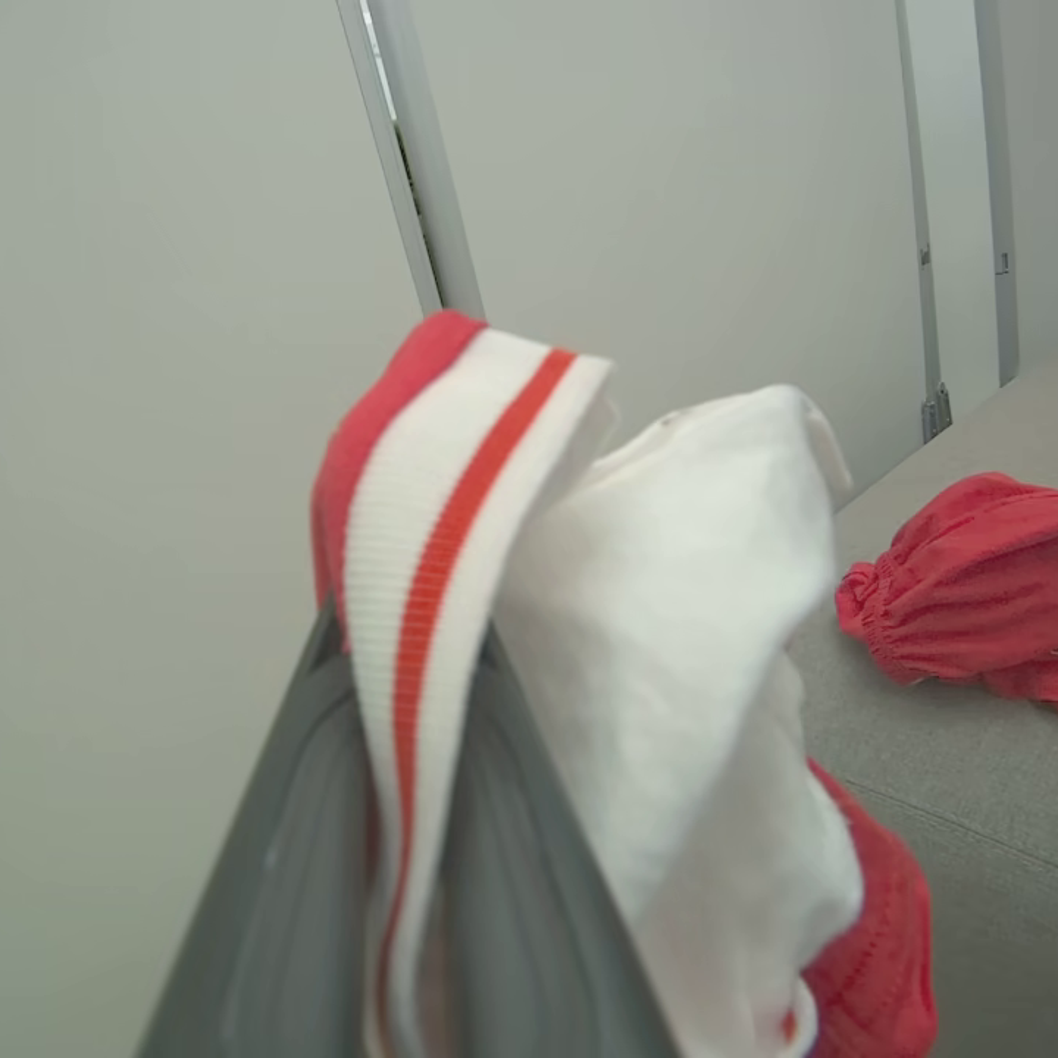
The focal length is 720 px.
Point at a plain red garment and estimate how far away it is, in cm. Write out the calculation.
Position in the image: (960, 607)
Edge pixels: (922, 510), (1045, 654)
Size in pixels = √((1045 - 922)² + (654 - 510)²) = 189 px
Physical size ≈ 12.0 cm
Distance = focal length · physical size / size in pixels = 720 · 12.0 / 189 = 45.7 cm
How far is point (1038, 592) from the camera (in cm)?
41.2
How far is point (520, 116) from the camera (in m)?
0.743
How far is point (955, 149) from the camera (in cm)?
111.4
